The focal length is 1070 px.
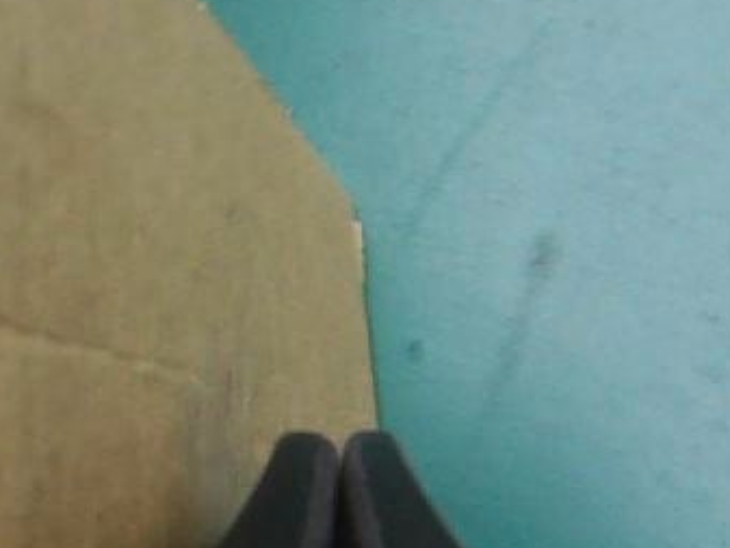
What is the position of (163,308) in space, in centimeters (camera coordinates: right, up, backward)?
(-2.3, -0.4, -11.9)

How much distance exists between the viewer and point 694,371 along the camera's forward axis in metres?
0.241

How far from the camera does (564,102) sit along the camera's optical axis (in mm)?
255

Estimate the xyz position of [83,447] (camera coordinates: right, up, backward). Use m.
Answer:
(-0.026, -0.016, -0.097)

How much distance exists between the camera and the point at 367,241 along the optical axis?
25.6 centimetres

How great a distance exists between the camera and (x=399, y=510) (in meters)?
0.100

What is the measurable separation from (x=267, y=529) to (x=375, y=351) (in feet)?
0.516

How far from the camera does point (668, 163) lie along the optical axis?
249 mm

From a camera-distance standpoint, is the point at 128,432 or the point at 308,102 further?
the point at 308,102

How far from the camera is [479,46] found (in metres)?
0.261

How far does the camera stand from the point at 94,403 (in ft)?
0.328

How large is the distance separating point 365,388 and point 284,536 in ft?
0.473

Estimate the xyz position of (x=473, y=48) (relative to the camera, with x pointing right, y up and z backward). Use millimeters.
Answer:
(26, 55, -261)

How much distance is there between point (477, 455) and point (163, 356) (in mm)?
139

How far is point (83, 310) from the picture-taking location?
0.099m

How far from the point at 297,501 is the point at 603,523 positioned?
0.154 meters

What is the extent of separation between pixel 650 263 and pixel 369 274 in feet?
0.211

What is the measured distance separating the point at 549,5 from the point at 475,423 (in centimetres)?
10.2

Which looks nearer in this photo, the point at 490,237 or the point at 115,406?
the point at 115,406

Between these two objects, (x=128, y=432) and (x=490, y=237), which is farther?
(x=490, y=237)

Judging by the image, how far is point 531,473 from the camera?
0.243m
